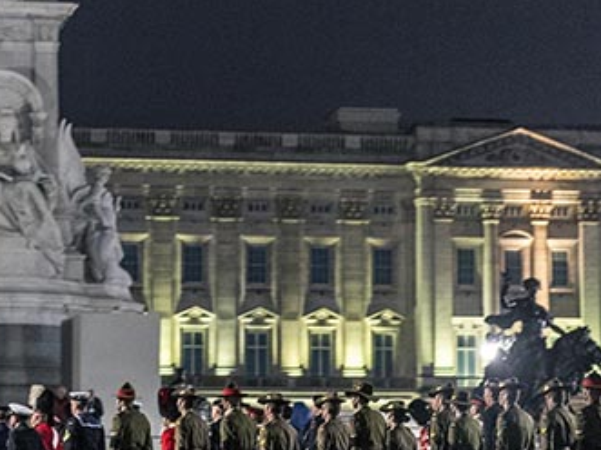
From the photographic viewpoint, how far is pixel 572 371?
33.9m

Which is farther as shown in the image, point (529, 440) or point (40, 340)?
point (40, 340)

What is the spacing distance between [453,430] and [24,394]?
950 centimetres

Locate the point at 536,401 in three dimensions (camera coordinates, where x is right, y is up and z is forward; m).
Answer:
(3.17, -2.38, 31.47)

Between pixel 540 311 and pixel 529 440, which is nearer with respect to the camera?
pixel 529 440

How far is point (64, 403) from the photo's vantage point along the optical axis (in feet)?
83.0

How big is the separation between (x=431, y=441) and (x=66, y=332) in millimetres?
9299

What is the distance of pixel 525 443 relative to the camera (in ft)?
76.5

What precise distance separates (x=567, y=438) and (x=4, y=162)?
11.7m

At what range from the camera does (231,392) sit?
77.6ft

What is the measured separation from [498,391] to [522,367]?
337 inches

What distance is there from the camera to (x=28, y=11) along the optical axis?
32773 mm

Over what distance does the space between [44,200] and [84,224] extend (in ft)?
2.51

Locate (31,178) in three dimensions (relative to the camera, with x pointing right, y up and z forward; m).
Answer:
(-3.71, 0.64, 31.94)

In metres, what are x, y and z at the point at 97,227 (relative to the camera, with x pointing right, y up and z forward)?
(-2.84, -0.04, 32.43)

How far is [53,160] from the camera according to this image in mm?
32750

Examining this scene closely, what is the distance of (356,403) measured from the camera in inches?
932

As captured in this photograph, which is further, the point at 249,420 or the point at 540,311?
the point at 540,311

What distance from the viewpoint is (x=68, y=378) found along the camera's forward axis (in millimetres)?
31498

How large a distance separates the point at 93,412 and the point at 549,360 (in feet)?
36.6

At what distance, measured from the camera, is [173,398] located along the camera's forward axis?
25.1 metres
